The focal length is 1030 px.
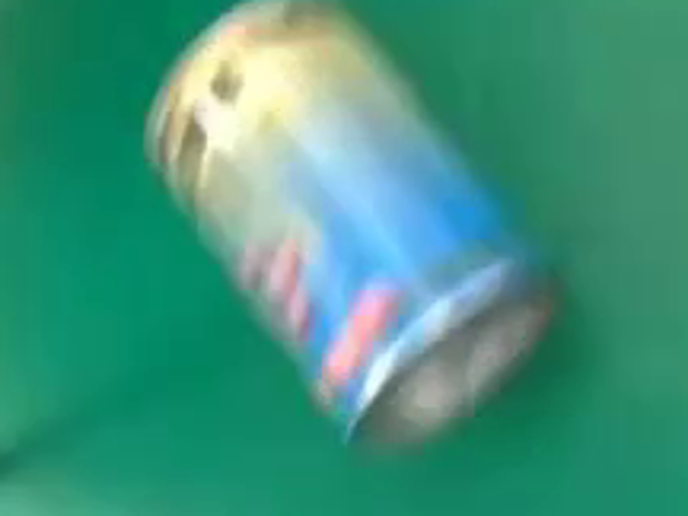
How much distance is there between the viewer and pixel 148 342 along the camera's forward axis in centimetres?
35.0

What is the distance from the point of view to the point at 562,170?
0.987ft

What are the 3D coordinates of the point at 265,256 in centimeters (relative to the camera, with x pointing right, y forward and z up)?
(-1.8, 26.9, 0.0)

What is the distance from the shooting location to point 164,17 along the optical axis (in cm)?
36.7

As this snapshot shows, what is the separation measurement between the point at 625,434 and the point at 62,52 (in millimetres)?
231

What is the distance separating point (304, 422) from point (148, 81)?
0.415 ft

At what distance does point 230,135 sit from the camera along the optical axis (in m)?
0.274

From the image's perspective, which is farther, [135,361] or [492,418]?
[135,361]

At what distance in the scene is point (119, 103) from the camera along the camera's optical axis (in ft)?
1.211

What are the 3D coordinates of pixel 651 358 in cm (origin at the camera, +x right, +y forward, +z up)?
(8.6, 28.1, -2.8)

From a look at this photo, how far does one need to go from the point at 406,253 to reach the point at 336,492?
0.096 metres

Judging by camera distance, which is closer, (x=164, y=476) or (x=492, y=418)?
(x=492, y=418)

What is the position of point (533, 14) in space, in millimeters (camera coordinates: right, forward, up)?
(57, 313, 72)

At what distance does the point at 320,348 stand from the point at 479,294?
42 millimetres

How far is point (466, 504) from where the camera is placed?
296mm

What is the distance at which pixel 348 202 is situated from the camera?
260 mm

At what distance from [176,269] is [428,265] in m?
0.123

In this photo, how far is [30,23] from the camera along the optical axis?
390mm

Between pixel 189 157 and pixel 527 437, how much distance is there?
119 millimetres

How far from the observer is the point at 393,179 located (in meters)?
0.263
